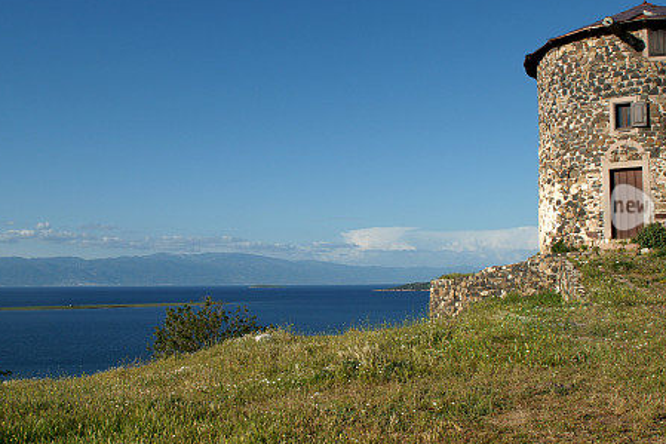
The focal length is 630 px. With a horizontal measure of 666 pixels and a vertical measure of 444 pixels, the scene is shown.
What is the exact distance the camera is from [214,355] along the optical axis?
16.8 metres

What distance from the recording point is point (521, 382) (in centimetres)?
992

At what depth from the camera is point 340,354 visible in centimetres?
1284

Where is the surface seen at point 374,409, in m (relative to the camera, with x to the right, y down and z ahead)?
(0.59, 2.64, 8.93)

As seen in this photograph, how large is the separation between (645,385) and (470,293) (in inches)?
584

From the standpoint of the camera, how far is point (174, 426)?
8598 mm

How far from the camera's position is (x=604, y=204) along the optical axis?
24322 mm

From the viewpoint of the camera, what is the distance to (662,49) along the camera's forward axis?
23.5 metres

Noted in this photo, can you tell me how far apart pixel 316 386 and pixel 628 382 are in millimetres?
4946

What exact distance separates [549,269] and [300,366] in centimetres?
1281

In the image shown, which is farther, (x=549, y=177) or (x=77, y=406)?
(x=549, y=177)

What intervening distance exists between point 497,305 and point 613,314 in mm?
6170

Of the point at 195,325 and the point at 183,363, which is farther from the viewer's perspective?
the point at 195,325

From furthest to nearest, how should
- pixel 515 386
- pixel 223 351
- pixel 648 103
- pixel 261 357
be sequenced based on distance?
1. pixel 648 103
2. pixel 223 351
3. pixel 261 357
4. pixel 515 386

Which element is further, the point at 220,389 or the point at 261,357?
the point at 261,357

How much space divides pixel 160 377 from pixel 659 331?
10.5 meters

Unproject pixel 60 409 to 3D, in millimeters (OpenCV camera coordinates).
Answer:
(-4162, 2853, 9768)

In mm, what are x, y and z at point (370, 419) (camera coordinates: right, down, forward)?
(496, 2601, 8352)

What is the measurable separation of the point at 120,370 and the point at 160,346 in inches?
422

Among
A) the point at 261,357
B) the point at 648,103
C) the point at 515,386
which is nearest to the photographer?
the point at 515,386

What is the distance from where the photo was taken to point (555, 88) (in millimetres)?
26061

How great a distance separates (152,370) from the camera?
1581 cm

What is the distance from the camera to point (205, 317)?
27.8 meters
